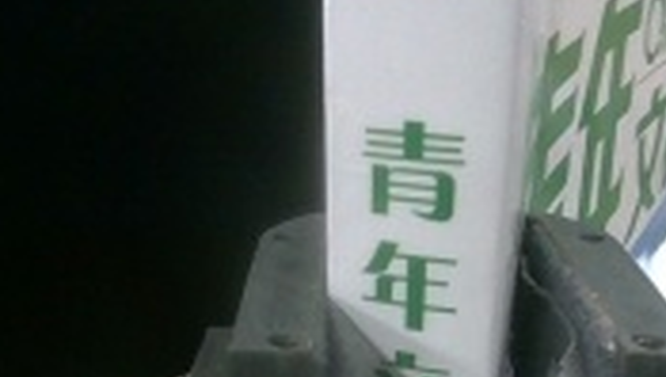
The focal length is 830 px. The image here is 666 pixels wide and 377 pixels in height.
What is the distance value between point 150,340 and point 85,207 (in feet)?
0.847

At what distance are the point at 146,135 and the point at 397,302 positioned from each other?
1.170 metres

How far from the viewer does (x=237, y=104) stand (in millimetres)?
1268

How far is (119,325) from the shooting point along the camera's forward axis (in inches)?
51.35

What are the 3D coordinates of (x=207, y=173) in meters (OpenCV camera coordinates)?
(-0.192, -0.022, 1.282)

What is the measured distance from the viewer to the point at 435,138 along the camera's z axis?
8.0 cm

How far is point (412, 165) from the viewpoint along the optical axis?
0.268ft

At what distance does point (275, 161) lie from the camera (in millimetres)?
1326

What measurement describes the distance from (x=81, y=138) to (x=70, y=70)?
9.8cm

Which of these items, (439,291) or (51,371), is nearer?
(439,291)

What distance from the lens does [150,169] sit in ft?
4.072

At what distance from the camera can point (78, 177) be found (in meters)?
1.200

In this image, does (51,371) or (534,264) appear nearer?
(534,264)

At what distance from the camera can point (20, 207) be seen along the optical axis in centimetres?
118.0

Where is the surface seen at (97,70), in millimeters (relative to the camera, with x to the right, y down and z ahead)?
(-326, -162, 1163)

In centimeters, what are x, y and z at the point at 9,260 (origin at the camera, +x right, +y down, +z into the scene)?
(-46.6, 10.5, 119.9)

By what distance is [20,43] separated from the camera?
43.80 inches

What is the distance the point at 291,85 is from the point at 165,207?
10.58 inches

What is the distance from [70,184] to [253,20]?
356 mm

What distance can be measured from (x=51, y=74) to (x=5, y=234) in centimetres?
23.9

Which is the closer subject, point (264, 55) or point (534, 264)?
point (534, 264)
